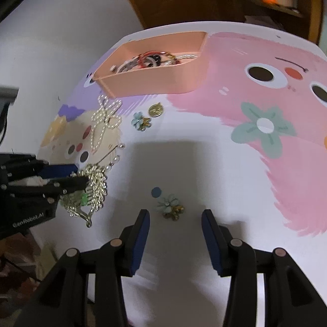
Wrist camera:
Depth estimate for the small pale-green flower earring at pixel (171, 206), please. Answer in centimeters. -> About 13.7 centimeters.
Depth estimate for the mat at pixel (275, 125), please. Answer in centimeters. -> About 13.2 centimeters.
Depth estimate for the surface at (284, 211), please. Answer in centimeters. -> About 10.0 centimeters.
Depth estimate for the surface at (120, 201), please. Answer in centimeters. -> About 15.6 centimeters.
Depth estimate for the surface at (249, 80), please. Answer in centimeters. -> About 16.6 centimeters.
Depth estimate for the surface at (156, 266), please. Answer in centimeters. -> About 11.8 centimeters.
